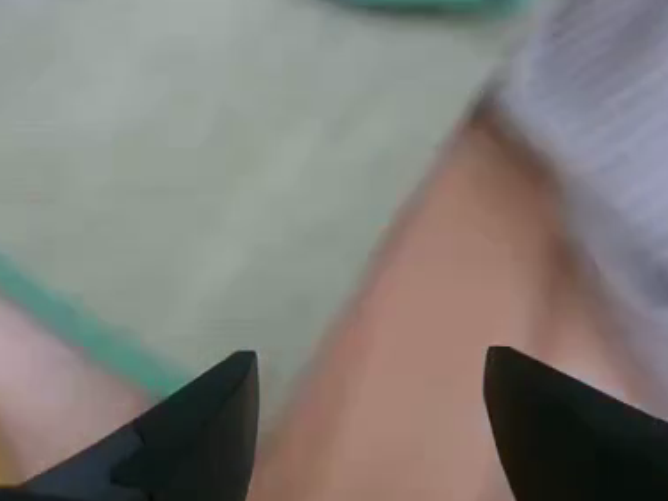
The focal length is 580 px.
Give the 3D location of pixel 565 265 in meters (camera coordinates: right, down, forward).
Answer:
(0.072, 0.005, 0.181)

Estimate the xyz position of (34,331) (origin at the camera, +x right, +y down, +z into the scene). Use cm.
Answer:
(-7.2, 1.9, 13.4)

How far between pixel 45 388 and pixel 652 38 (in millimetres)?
233

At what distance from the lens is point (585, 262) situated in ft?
0.584

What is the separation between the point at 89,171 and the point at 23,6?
5.3 centimetres

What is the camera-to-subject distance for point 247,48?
6.79 inches

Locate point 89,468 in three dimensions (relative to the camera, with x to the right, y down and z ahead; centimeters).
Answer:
(-2.7, 2.4, 6.0)

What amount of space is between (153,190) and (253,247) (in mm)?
30

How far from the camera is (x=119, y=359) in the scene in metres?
0.136

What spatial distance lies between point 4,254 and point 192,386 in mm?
79

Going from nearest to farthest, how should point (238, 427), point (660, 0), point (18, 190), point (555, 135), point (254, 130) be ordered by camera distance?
point (238, 427) → point (18, 190) → point (254, 130) → point (555, 135) → point (660, 0)

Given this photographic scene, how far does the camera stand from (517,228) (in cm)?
18.1

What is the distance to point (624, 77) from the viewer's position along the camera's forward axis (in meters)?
0.209

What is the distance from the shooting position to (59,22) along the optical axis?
159 millimetres

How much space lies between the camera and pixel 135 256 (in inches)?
5.68

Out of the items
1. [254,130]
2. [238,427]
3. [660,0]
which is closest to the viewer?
[238,427]

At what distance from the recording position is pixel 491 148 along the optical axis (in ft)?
0.613

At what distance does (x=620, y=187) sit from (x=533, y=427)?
0.124 metres

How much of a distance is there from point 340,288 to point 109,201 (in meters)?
0.065

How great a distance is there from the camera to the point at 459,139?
0.603 ft

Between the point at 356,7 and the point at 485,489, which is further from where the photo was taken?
the point at 356,7

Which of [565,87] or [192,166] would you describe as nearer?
[192,166]

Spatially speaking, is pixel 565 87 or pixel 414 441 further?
pixel 565 87
